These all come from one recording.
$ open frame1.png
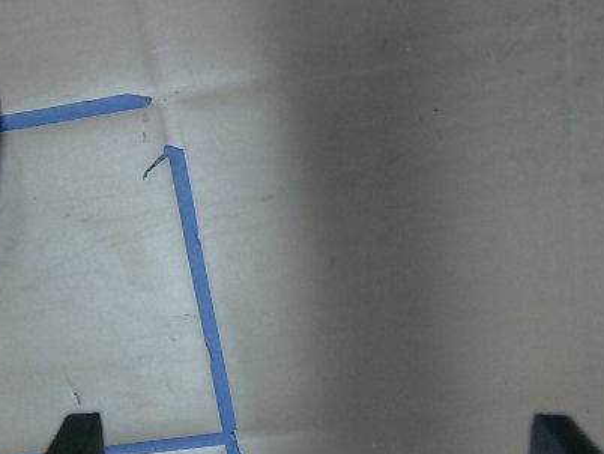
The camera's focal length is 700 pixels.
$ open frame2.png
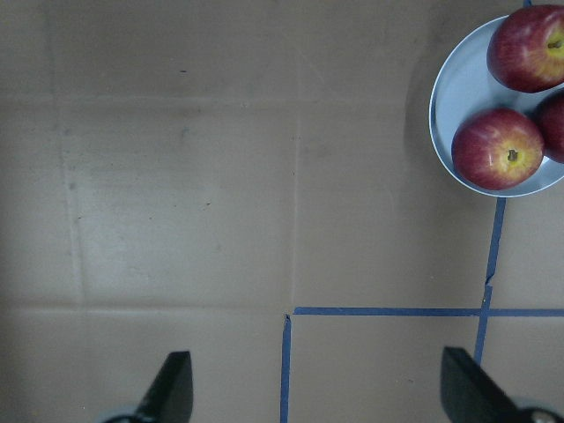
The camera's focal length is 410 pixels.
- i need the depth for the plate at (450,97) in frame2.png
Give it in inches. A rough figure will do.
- ~17 inches
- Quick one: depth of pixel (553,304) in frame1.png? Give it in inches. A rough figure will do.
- ~18 inches
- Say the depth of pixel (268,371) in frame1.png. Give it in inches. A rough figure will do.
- ~18 inches
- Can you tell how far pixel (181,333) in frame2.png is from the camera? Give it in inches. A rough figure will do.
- ~19 inches
